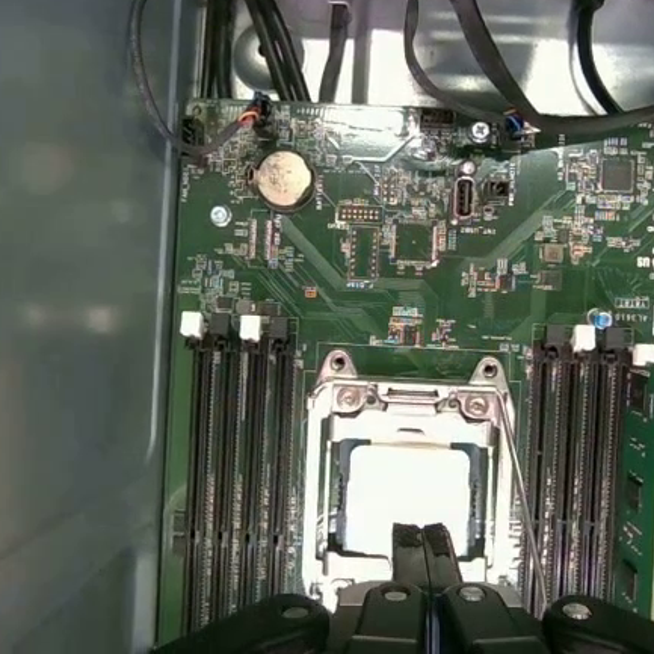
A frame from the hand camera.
Find the true width of the round silver coin battery. In cm, please.
=> approx. 2.1 cm
How far away does the round silver coin battery sit from the point where this was shot? In cm, please.
=> approx. 21.7 cm
How far away does the cpu cover sit from the point where this was shot? In cm, please.
=> approx. 21.5 cm
